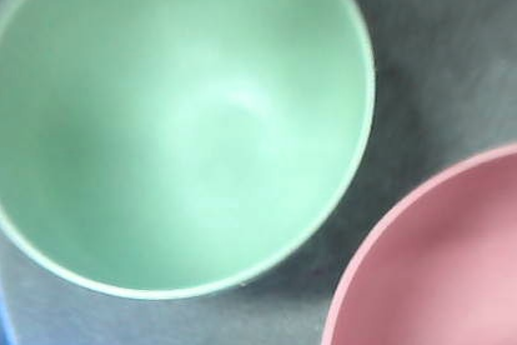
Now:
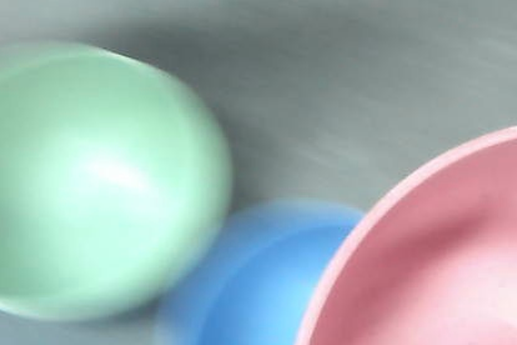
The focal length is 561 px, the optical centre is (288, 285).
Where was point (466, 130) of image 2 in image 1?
out of view
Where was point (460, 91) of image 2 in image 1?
out of view
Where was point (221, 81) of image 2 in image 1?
out of view
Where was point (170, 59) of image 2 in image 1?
out of view
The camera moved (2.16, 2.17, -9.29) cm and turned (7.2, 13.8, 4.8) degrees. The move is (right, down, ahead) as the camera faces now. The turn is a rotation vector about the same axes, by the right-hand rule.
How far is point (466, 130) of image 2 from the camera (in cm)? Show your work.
Same point in image 1: out of view, so can't triangulate
Estimated depth ≈ 39.2 cm
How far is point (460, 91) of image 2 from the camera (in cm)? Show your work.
Same point in image 1: out of view, so can't triangulate
Estimated depth ≈ 39.9 cm
